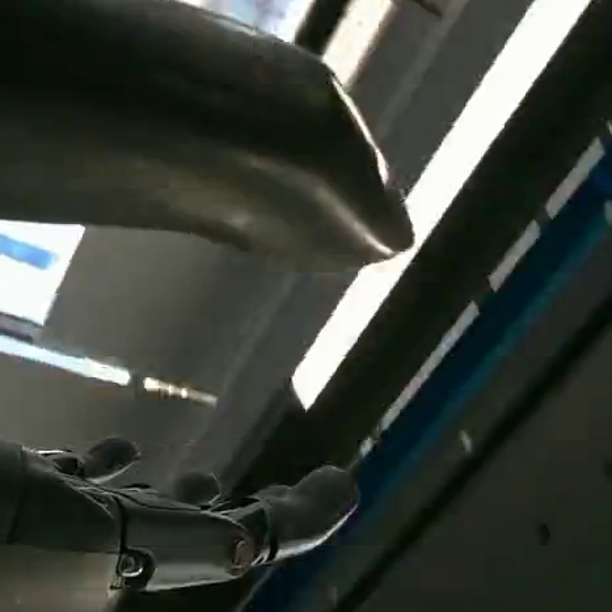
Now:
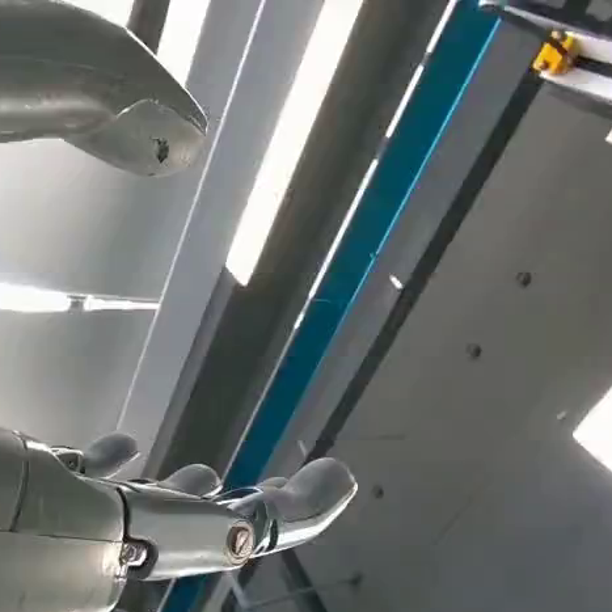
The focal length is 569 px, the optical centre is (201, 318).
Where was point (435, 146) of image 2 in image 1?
[533, 311]
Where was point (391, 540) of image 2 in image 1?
out of view
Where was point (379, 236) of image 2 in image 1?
[456, 389]
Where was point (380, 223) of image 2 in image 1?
[460, 376]
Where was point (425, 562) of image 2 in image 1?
out of view
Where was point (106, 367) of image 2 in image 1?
[150, 450]
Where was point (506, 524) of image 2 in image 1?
out of view
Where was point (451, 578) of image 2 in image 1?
out of view
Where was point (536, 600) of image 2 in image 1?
out of view
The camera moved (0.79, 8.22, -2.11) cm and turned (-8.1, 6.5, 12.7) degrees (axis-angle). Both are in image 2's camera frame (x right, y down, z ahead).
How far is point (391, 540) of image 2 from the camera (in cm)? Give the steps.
Match in image 1: out of view, so can't triangulate
Estimated depth ≈ 222.0 cm
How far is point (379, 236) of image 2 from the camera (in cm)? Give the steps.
Match in image 1: (456, 389)
Lens distortion: small
Corrected for the turn = (456, 389) rotated by (8.1, -6.5, -12.7) degrees = (382, 259)
Parallax in y = 259 - 236 = 23 px
Pixels from centre = 259 - 318 = -59 px
Depth = (focal length * move down - pixels from centre * move ahead) / parallax = (569 * 8.22 - (-59) * (-2.11)) / 23 = (4677.18 - 124.49) / 23 = 4552.69 / 23 = 197.9 cm
